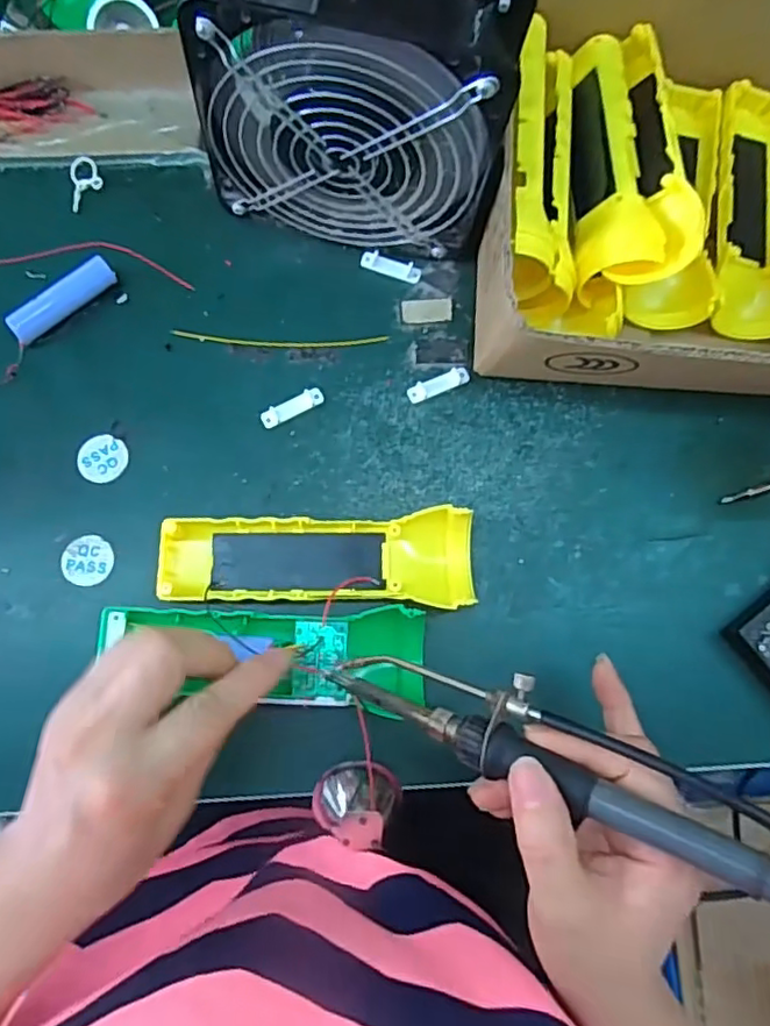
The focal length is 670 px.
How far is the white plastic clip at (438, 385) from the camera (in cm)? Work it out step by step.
Opposite edges: (407, 398), (469, 372)
Real size: about 3.9 cm
Apparent size = sqrt((469 - 407)^2 + (398 - 372)^2) = 67 px
Depth = focal length * real size / apparent size = 670 * 3.9 / 67 = 39.0 cm
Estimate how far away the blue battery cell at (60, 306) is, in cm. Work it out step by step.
Opposite edges: (12, 335), (110, 267)
Real size: about 7.0 cm
Apparent size = sqrt((110 - 12)^2 + (335 - 267)^2) = 119 px
Depth = focal length * real size / apparent size = 670 * 7.0 / 119 = 39.4 cm
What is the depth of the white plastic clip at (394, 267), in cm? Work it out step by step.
Opposite edges: (361, 258), (421, 276)
Real size: about 3.9 cm
Apparent size = sqrt((421 - 361)^2 + (276 - 258)^2) = 63 px
Depth = focal length * real size / apparent size = 670 * 3.9 / 63 = 41.5 cm
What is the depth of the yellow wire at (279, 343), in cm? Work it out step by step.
Opposite edges: (174, 336), (386, 342)
Real size: about 12.6 cm
Apparent size = sqrt((386 - 174)^2 + (342 - 336)^2) = 212 px
Depth = focal length * real size / apparent size = 670 * 12.6 / 212 = 39.8 cm
